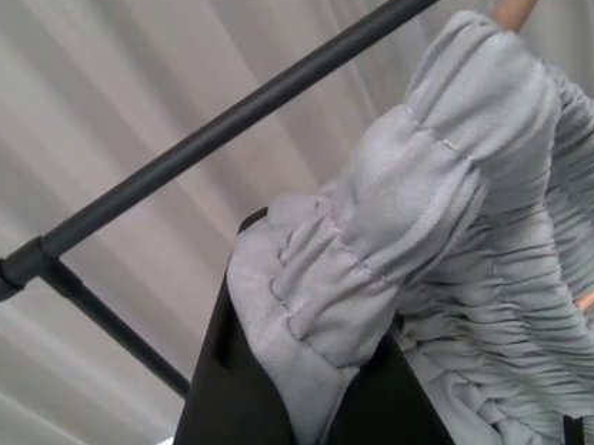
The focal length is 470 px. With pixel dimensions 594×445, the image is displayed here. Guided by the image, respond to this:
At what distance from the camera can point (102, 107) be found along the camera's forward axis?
92.2 centimetres

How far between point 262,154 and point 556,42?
822 millimetres

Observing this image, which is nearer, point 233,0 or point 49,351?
point 233,0

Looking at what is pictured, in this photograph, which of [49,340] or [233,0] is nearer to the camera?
[233,0]

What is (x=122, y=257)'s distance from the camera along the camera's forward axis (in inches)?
46.00

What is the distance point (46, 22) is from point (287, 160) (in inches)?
24.34

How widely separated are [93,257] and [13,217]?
0.767 ft

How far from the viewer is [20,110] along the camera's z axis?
85.9 cm

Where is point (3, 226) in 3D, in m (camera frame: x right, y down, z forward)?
(-0.647, 0.007, 0.942)

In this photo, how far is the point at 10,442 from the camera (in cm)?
126.6

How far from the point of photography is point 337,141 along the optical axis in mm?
1208

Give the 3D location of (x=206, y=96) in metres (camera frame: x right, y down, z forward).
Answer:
(-0.200, -0.276, 1.001)

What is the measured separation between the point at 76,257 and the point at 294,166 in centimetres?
60.1

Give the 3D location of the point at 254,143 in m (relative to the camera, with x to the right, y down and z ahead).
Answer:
(-0.106, -0.192, 1.129)

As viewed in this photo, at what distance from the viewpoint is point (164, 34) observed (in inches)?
35.92

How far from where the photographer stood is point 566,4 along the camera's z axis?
1.235m

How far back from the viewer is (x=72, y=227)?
407 millimetres

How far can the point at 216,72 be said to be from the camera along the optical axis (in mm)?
983

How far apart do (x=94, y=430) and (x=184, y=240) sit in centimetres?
73.0

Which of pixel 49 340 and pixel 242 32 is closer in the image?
pixel 242 32

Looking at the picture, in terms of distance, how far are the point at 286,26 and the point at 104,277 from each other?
758 mm
